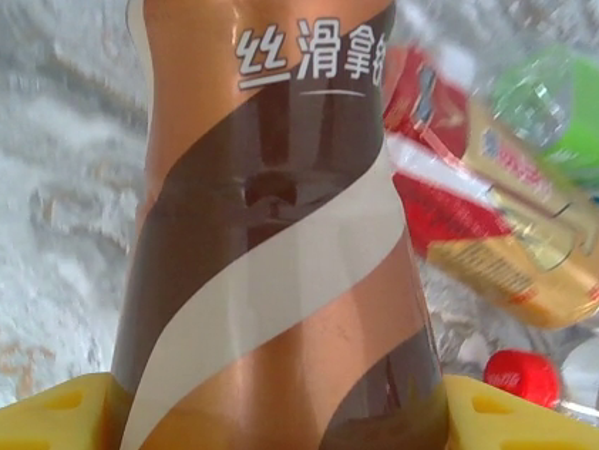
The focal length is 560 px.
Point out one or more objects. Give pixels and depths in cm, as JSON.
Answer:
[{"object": "brown bottle", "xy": [275, 215], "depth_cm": 6.3}]

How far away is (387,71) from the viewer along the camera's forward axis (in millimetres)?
219

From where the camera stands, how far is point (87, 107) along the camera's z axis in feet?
0.765

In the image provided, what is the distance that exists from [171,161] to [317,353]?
28 mm

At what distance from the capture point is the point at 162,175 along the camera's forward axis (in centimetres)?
6.8

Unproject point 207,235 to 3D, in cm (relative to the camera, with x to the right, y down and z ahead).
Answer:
(-1.1, 0.1, 6.4)

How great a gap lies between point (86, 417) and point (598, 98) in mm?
276

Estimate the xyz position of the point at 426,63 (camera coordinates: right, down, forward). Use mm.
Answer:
(52, -67, 231)

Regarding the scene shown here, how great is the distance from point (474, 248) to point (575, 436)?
0.549 feet

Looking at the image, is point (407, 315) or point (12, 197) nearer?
point (407, 315)

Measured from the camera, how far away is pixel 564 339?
0.319 meters

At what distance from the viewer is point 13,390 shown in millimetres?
208

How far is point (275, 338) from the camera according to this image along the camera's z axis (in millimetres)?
61

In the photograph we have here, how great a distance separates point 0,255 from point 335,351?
19.4 centimetres

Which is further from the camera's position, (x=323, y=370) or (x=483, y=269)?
(x=483, y=269)

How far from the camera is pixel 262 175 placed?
0.063m

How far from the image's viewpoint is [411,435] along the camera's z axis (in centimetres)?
6.6

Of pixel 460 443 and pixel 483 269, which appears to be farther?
pixel 483 269
